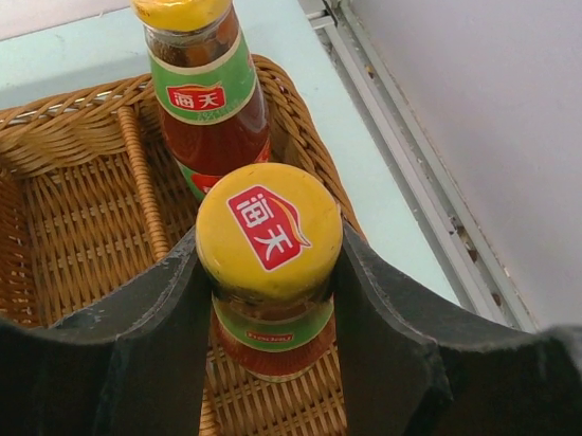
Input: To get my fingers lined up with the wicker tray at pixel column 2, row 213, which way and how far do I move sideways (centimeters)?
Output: Estimate: 15.8 cm left.
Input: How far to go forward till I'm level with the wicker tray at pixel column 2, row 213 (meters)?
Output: About 0.070 m.
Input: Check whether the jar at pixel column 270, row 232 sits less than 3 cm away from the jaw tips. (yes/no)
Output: No
